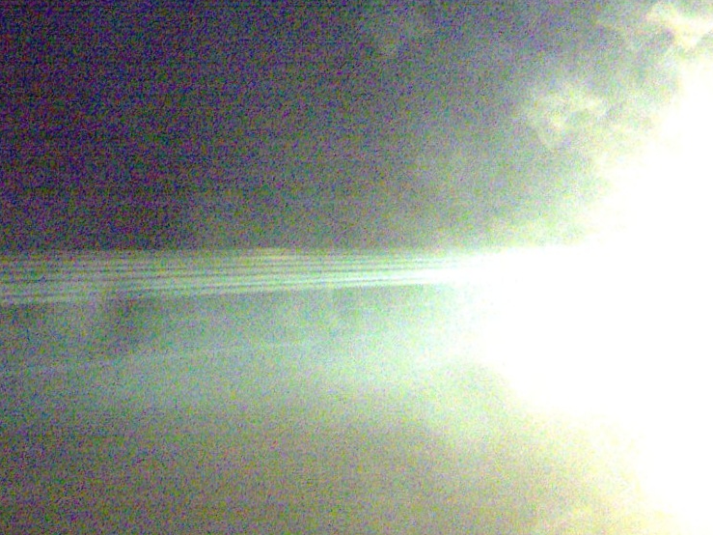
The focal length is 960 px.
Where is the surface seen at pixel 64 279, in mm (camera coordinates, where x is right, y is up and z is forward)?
(-4224, -182, 13475)

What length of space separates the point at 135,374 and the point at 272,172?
70.4 ft

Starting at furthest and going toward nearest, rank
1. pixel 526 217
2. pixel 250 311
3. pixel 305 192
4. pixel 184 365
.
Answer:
1. pixel 526 217
2. pixel 305 192
3. pixel 250 311
4. pixel 184 365

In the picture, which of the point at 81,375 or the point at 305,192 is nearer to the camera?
the point at 81,375

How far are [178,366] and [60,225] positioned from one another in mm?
11988

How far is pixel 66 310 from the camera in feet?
46.2

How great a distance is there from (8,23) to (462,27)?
18128mm

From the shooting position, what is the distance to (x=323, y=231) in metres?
26.1

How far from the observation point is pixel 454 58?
128 feet

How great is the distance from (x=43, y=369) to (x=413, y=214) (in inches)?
803

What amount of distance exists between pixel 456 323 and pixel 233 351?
5198mm

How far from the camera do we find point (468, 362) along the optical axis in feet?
35.8

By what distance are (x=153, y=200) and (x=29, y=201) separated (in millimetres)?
3031

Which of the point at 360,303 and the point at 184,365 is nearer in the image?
the point at 184,365

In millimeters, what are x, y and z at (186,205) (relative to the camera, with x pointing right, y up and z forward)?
(-4650, 1628, 25965)

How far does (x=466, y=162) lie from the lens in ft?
123

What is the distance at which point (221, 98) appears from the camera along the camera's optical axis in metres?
26.2

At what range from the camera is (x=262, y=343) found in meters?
12.1

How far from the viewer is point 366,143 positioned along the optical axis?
30311 millimetres

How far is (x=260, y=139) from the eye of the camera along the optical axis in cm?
3102

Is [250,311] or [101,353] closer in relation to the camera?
[101,353]

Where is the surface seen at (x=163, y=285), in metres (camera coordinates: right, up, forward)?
(-3.02, -0.27, 14.85)

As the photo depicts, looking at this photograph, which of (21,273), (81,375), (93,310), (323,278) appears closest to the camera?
(81,375)
